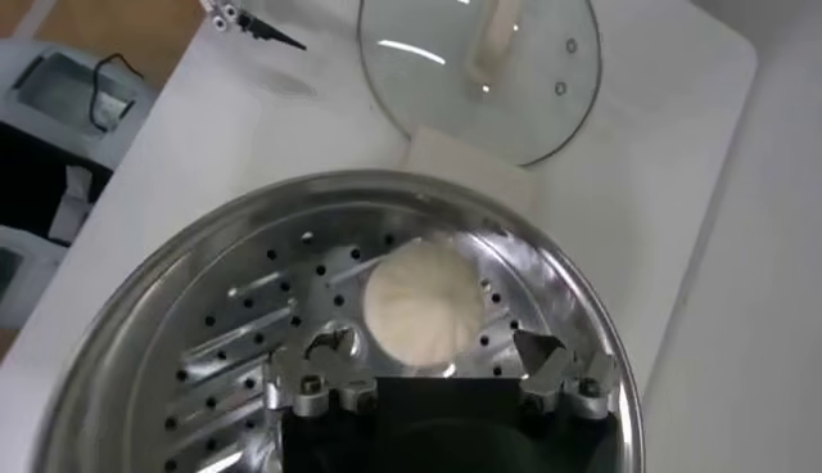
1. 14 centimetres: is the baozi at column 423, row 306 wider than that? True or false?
false
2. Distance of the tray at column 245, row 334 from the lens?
Approximately 26.4 centimetres.
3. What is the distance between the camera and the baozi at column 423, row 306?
Approximately 24.5 centimetres.
